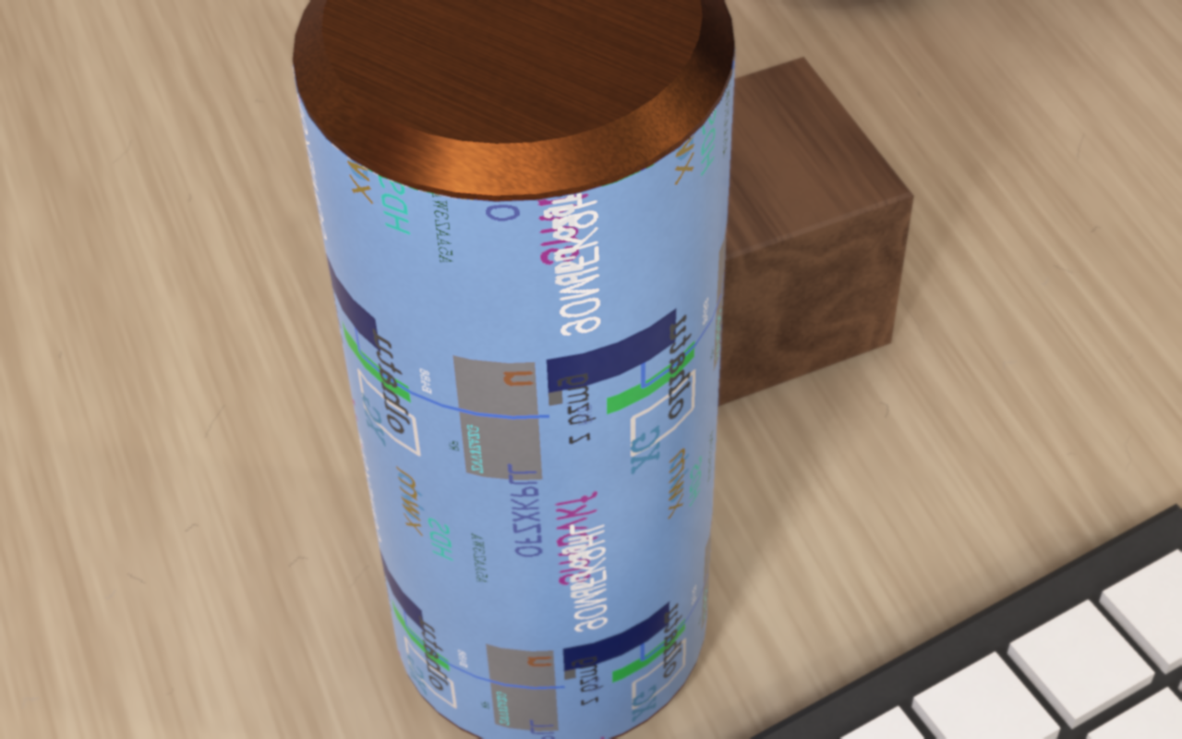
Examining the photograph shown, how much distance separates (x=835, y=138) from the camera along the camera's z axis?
1.134 ft

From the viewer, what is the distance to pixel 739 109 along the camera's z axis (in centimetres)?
35.1

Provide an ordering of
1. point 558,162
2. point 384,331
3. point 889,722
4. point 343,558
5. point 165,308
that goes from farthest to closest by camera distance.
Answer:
point 165,308
point 343,558
point 889,722
point 384,331
point 558,162

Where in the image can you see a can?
[531,335]

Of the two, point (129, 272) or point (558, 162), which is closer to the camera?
point (558, 162)

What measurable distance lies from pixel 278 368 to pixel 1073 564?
15.2cm

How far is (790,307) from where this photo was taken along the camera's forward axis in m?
0.34

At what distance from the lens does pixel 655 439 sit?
0.837 feet

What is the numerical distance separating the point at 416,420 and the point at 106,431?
12.8cm

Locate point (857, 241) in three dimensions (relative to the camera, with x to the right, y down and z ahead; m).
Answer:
(0.047, -0.023, 0.339)

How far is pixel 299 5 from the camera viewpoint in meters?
0.44

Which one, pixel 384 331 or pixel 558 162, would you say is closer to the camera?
pixel 558 162

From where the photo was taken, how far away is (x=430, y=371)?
23.9 centimetres

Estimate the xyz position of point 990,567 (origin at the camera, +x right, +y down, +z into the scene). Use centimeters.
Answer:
(7.0, 3.5, 33.4)

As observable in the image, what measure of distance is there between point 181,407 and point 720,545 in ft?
0.35

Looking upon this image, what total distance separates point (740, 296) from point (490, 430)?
10.2 cm

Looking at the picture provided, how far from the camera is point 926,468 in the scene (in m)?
0.35

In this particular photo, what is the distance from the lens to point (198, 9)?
437mm
